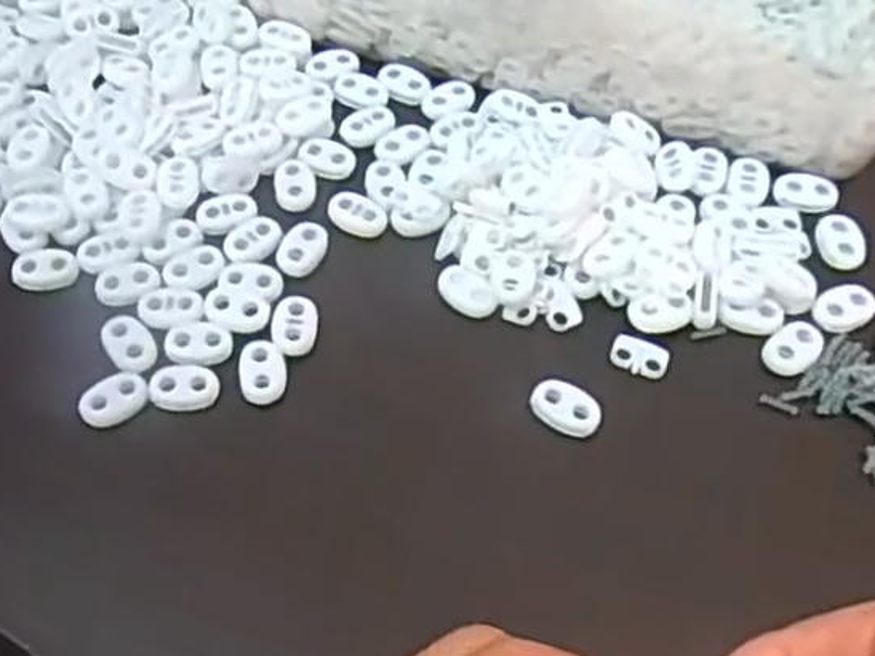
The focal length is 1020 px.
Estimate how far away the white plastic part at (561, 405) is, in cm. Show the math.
Edge pixels: (531, 391), (600, 425)
Actual span ≈ 2.5 cm
Apparent span = √((600 - 531)² + (425 - 391)²) = 77 px
Depth = focal length × actual span / apparent span = 1020 × 2.5 / 77 = 33.1 cm
